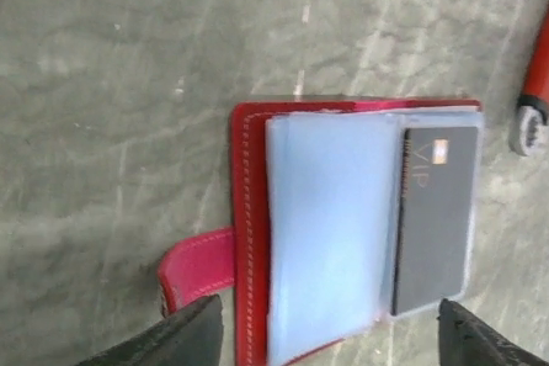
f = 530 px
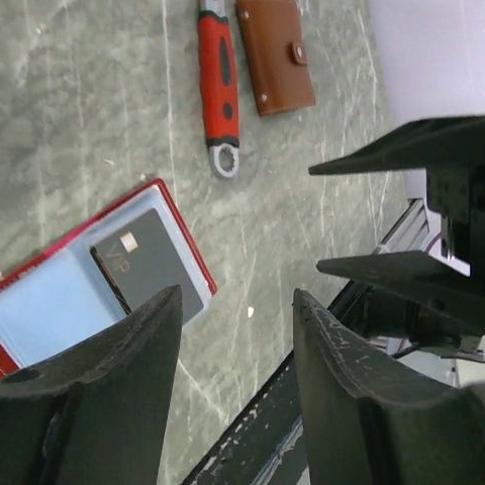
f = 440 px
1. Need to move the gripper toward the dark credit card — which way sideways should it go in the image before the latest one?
right
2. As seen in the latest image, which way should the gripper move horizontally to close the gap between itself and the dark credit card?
left
